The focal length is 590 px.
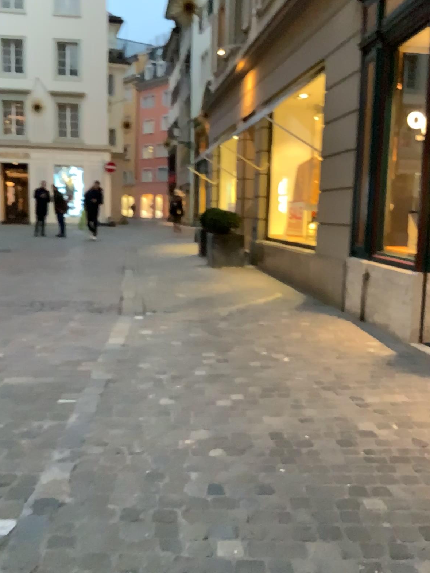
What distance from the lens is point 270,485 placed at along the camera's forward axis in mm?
2521

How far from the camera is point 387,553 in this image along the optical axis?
80.6 inches

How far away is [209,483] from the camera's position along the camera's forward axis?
2.53 meters

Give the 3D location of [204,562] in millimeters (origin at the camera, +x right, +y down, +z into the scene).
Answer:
(-36, 930, 1981)

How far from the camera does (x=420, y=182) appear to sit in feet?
15.9

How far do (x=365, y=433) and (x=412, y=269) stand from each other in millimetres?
2295

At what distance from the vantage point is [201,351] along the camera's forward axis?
4647 millimetres

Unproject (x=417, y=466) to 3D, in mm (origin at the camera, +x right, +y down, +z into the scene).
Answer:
(932, 829, 2709)

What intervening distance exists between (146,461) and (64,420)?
67 cm

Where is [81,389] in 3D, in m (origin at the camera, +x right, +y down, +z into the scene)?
(-0.83, 0.64, 3.65)

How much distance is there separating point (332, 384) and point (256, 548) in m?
1.96

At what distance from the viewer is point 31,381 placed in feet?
12.3

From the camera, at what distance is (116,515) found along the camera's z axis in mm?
2235

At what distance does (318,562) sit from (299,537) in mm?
149

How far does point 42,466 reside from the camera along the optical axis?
2600mm

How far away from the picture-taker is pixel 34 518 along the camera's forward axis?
2182 mm
